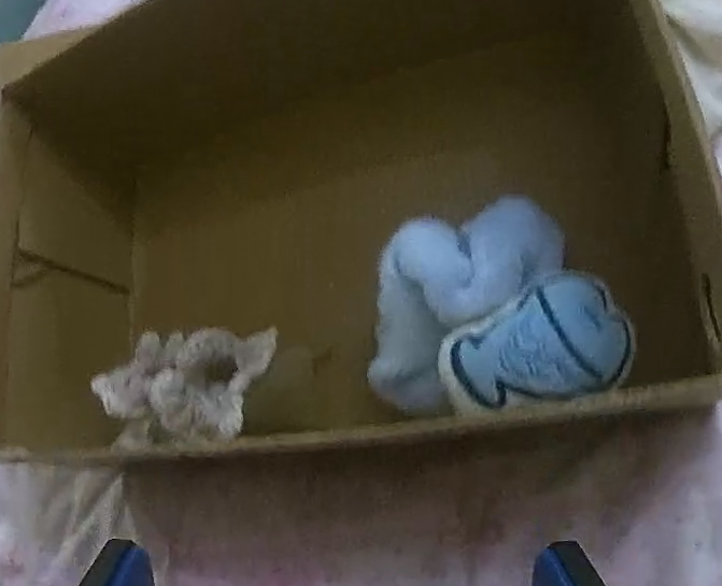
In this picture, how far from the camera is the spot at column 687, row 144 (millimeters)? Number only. 163
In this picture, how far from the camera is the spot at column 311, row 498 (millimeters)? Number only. 255
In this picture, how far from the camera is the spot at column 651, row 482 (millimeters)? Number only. 200
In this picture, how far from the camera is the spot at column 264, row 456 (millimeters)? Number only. 276
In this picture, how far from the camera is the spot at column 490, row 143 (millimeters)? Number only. 281
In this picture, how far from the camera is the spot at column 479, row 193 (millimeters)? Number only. 277
